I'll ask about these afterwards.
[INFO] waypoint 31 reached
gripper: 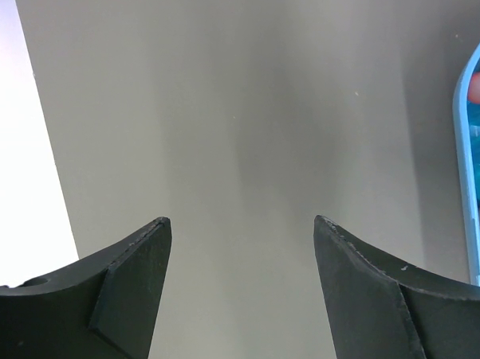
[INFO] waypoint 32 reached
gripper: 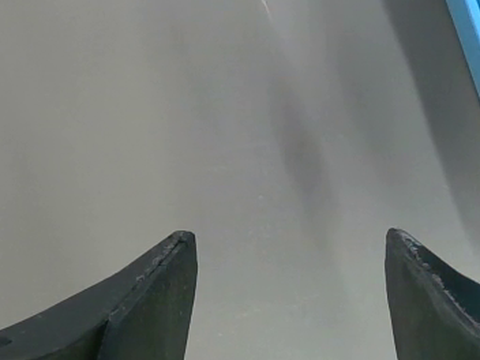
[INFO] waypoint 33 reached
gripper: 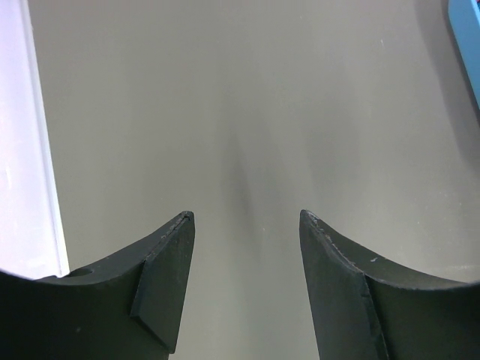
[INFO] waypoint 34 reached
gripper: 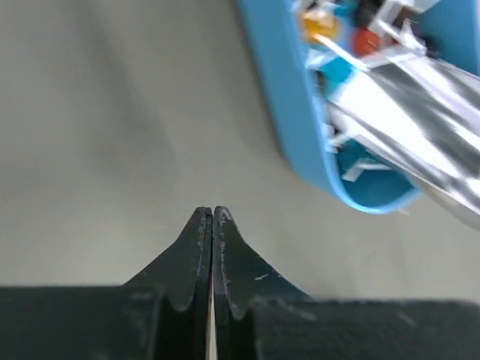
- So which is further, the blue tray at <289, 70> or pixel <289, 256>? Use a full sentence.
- Between the blue tray at <289, 70> and pixel <289, 256>, the object deeper in the scene is pixel <289, 256>.
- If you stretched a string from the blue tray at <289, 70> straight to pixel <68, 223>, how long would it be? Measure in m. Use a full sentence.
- Going straight from the blue tray at <289, 70> to pixel <68, 223> covers 0.11 metres.
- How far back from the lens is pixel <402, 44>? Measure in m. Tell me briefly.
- From the lens, pixel <402, 44> is about 0.21 metres away.
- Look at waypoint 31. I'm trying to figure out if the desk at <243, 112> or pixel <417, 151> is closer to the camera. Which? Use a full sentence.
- Between the desk at <243, 112> and pixel <417, 151>, the one that comes first in depth is pixel <417, 151>.
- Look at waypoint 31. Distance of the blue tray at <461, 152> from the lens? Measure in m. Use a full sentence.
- The blue tray at <461, 152> has a depth from the camera of 0.14 metres.
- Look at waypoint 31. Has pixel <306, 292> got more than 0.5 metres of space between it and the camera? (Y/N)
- N
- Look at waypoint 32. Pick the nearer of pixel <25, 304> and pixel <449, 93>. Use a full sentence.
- For pixel <25, 304> versus pixel <449, 93>, closer to the camera is pixel <449, 93>.
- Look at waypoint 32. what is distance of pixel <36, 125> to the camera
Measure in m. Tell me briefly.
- Pixel <36, 125> has a depth from the camera of 0.22 metres.
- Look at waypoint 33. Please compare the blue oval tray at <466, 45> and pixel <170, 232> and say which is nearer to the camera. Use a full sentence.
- Of the two, the blue oval tray at <466, 45> and pixel <170, 232>, the one nearest the camera is pixel <170, 232>.
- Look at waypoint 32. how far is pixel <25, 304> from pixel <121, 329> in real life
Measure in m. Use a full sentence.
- In the real scene, pixel <121, 329> and pixel <25, 304> are separated by 0.17 metres, point to point.
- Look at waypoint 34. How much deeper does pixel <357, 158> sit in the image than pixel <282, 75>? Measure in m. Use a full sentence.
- The camera's distance to pixel <357, 158> is greater than its distance to pixel <282, 75> by 0.05 metres.
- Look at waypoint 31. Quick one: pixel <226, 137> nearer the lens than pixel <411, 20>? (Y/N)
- N
